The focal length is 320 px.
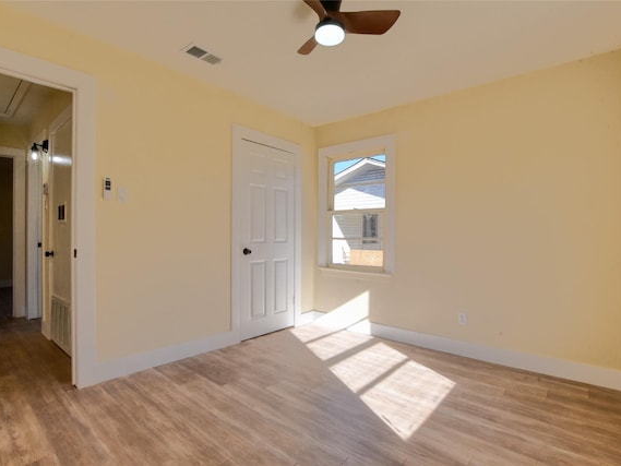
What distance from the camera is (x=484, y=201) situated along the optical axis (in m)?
2.95

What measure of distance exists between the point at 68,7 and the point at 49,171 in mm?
2022

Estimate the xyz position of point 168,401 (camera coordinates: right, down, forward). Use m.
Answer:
(-0.97, 1.15, 2.20)

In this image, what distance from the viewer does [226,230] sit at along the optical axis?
3248mm

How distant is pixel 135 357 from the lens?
2629 mm

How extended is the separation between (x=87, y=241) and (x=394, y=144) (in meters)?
2.96

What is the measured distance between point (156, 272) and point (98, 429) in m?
1.19

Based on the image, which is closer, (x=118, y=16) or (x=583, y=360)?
(x=118, y=16)

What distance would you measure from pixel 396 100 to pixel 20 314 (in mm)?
5443

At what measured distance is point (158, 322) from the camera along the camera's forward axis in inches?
109

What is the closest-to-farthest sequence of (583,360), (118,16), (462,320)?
(118,16) < (583,360) < (462,320)

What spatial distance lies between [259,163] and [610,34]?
302 centimetres

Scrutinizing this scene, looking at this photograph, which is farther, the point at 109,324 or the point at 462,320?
the point at 462,320

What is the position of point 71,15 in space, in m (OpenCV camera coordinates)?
(-1.58, -1.43, 2.13)

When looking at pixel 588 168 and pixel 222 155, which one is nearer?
pixel 588 168

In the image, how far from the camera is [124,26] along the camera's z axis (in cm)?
223

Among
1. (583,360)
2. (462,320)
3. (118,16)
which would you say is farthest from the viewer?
(462,320)

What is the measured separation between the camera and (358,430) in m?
1.89

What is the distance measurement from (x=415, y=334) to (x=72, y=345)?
3.01 meters

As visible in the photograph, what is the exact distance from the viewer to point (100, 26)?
224cm

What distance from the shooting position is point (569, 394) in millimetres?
2309

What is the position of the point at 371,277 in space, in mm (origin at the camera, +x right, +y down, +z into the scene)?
(696, 510, 3659)

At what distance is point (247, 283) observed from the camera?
3.46 m
